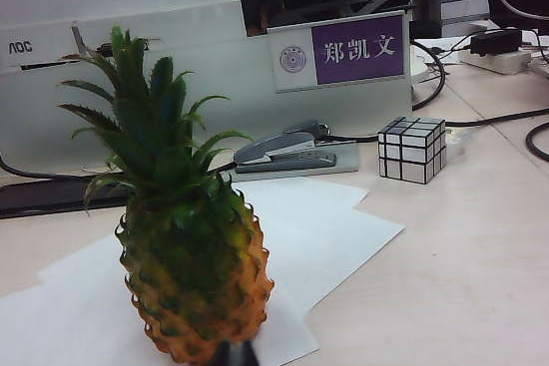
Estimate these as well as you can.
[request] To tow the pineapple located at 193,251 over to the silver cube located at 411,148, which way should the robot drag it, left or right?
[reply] Right
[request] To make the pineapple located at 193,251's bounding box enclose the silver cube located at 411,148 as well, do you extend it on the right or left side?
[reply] Right
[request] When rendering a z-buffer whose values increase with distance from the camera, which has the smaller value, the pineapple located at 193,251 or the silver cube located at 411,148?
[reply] The pineapple
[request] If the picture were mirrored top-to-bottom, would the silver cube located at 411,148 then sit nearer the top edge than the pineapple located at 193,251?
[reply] No
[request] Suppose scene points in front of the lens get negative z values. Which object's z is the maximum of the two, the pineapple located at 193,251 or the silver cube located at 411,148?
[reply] The pineapple
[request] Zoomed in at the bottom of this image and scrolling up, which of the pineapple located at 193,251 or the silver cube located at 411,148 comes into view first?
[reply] The pineapple
